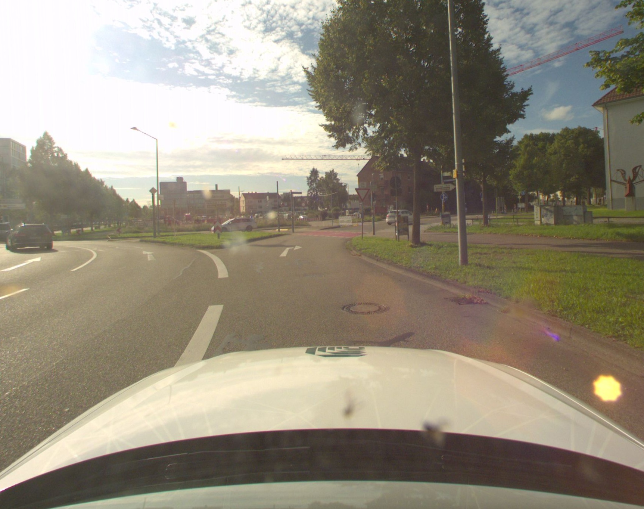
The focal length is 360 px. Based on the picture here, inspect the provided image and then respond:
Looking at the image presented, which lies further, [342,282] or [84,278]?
[84,278]

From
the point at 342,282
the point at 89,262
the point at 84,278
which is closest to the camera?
the point at 342,282

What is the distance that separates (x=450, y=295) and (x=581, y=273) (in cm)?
267

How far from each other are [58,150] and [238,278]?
5915 centimetres

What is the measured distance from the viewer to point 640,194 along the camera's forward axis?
3576 centimetres

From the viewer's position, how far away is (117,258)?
1489cm

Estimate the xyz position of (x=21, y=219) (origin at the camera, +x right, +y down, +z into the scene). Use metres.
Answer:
(-62.71, -7.61, 76.76)

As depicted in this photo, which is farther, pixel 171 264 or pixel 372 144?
pixel 372 144

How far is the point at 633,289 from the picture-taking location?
5600 mm

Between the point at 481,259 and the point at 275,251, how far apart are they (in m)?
8.74

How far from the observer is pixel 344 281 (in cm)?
827

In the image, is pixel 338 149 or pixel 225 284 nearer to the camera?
pixel 225 284

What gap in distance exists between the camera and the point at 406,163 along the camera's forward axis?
16.1m

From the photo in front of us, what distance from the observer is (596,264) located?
7930mm

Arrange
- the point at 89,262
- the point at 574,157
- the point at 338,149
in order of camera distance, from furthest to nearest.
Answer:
the point at 574,157 > the point at 338,149 > the point at 89,262

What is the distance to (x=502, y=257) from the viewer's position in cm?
1024

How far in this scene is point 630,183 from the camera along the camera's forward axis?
33905 millimetres

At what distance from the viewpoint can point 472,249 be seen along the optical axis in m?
12.2

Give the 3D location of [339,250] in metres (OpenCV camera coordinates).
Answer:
(0.74, -0.23, 15.41)

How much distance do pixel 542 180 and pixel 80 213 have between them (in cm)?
7586

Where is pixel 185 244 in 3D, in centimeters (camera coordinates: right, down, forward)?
(-777, -64, 2088)

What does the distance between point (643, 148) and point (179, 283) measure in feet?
151

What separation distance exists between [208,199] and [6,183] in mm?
48427
